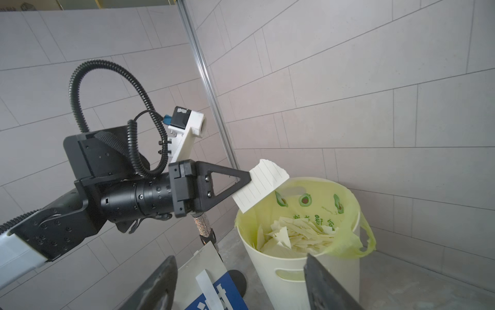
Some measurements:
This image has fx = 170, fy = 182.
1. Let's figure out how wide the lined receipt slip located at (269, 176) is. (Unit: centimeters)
4.0 cm
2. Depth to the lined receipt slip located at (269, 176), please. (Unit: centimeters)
26.2 cm
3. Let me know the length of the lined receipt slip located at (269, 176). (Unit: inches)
3.3 in
